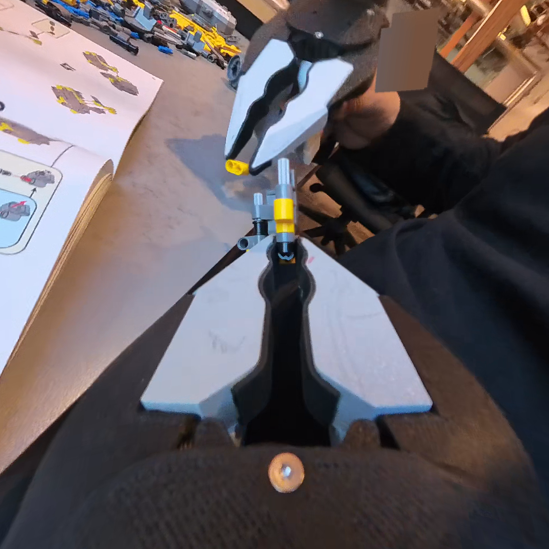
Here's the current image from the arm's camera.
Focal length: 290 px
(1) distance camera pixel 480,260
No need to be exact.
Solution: 16 centimeters
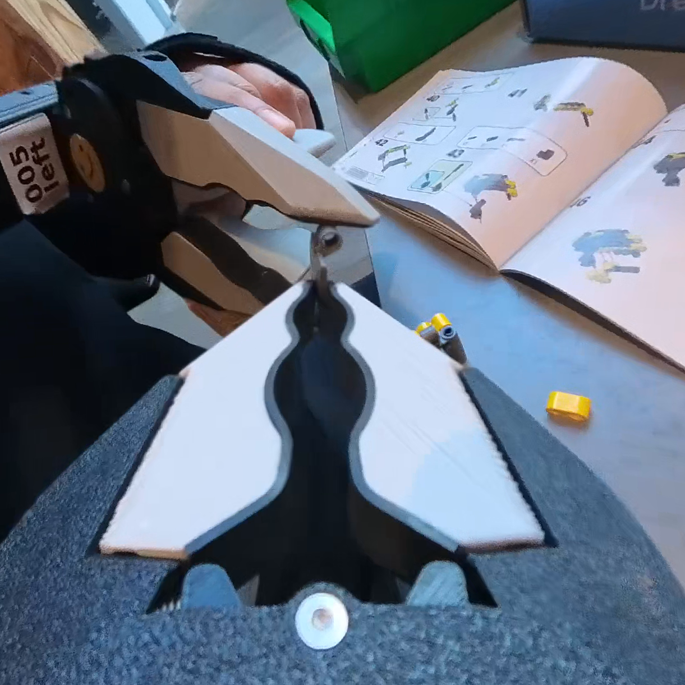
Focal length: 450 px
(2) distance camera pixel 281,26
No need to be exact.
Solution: 278 centimeters
